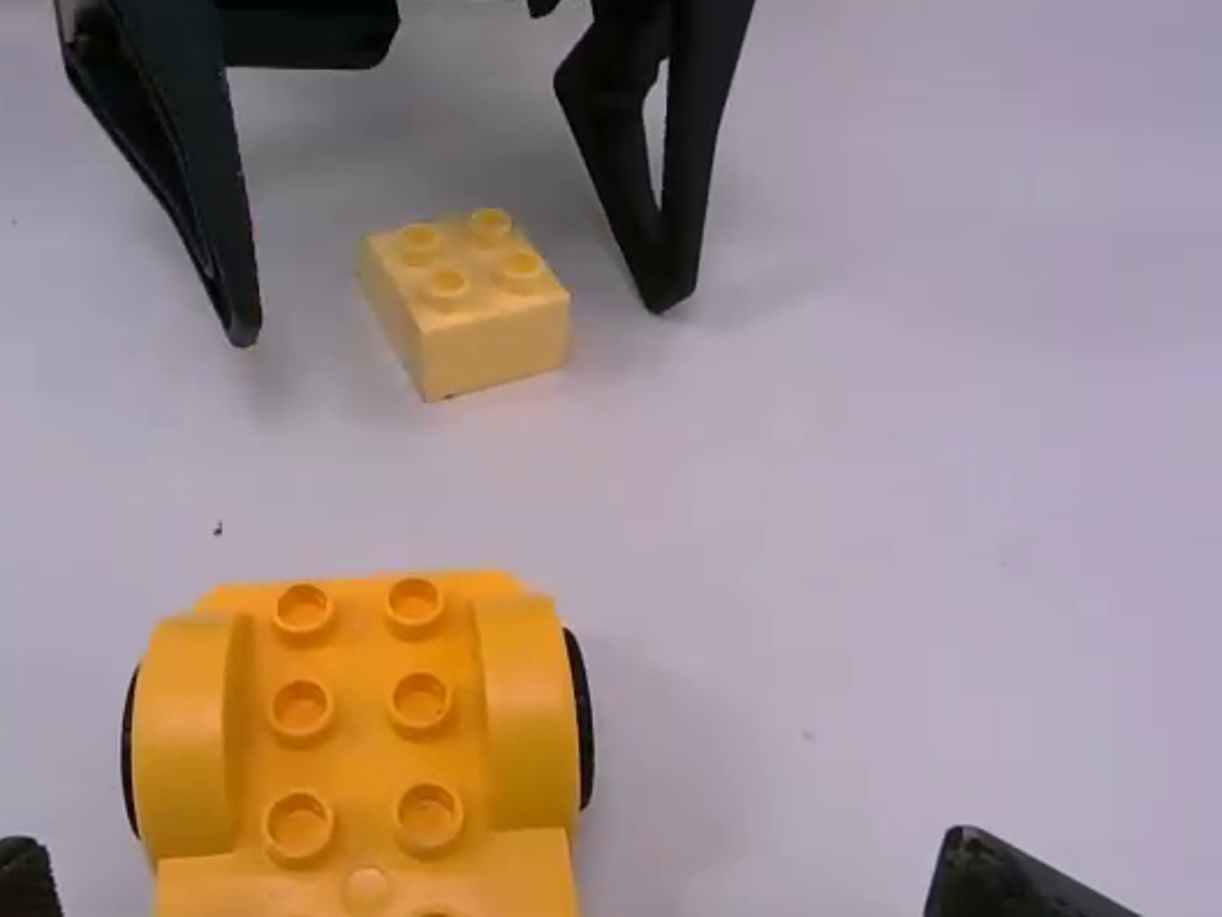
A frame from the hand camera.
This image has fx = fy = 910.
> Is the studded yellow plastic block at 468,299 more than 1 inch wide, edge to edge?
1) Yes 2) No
1
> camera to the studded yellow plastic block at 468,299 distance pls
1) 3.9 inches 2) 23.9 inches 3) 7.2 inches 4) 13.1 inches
3
